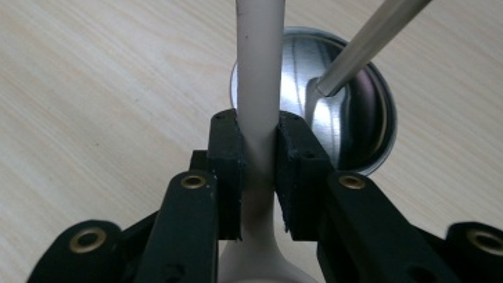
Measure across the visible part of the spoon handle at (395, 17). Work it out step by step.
Real size ≈ 1.6 cm
Edges: (382, 4), (404, 26)
Size in pixels = √((404 - 382)² + (26 - 4)²) = 31 px
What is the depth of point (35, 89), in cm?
21.8
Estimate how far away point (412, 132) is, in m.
0.263
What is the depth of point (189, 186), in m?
0.070
